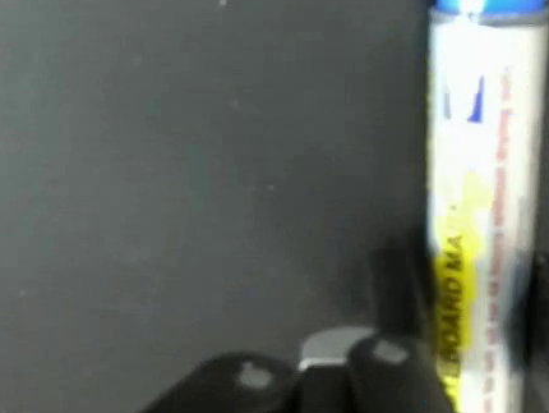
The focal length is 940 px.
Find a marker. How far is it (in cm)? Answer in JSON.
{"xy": [487, 128], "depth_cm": 15.4}
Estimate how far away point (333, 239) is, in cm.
17.4
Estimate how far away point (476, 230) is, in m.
0.161
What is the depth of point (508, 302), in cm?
16.7
